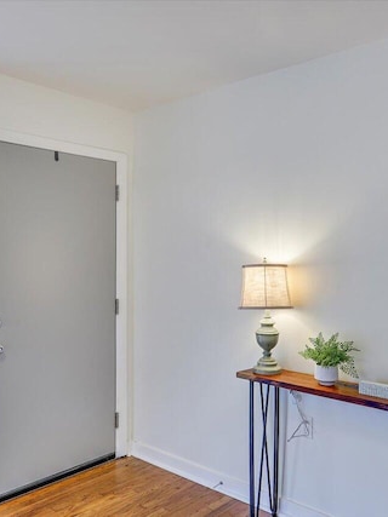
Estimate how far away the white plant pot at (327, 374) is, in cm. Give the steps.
Edges: (314, 374), (338, 374)
Real size ≈ 11.7 cm
Apparent size = 338 − 314 = 24 px
Focal length ≈ 470 px
Distance from the camera = focal length × real size ÷ apparent size = 470 × 11.7 ÷ 24 = 229.1 cm
